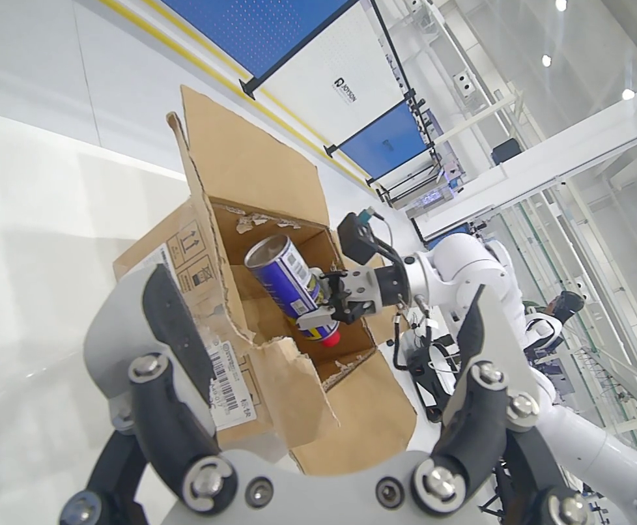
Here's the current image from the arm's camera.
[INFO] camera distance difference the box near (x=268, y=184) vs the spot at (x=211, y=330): 0.144 m
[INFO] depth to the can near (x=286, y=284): 0.399 m
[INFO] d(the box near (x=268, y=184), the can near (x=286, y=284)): 0.143 m
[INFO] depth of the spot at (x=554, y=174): 5.578 m
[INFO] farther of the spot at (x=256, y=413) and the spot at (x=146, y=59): the spot at (x=146, y=59)
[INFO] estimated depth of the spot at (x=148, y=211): 0.457 m
